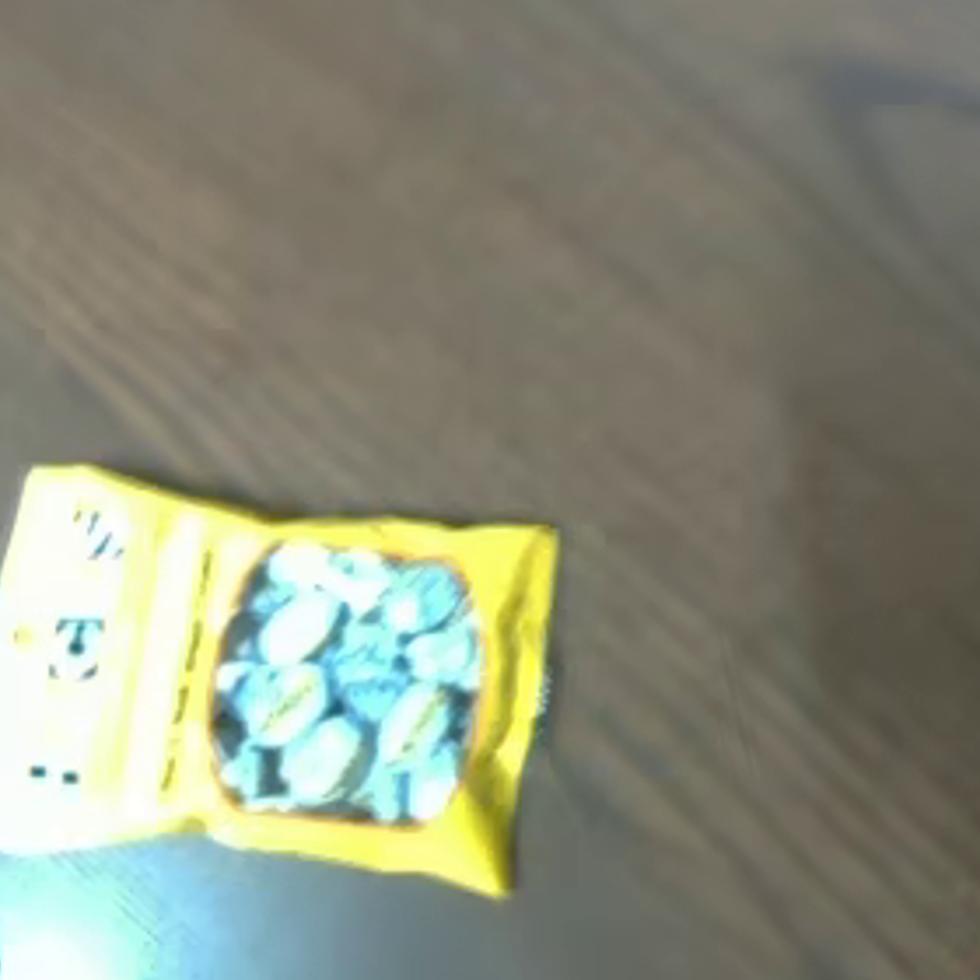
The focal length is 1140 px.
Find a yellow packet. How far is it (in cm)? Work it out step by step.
Position in the image: (264, 680)
Edge pixels: (246, 844), (275, 523)
Size in the image = √((275 - 246)² + (844 - 523)²) = 322 px
Real size ≈ 9.4 cm
Distance from the camera = focal length × real size / size in the image = 1140 × 9.4 / 322 = 33.3 cm
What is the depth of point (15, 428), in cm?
37.2
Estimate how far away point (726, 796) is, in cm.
34.6
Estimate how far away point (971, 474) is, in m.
0.369
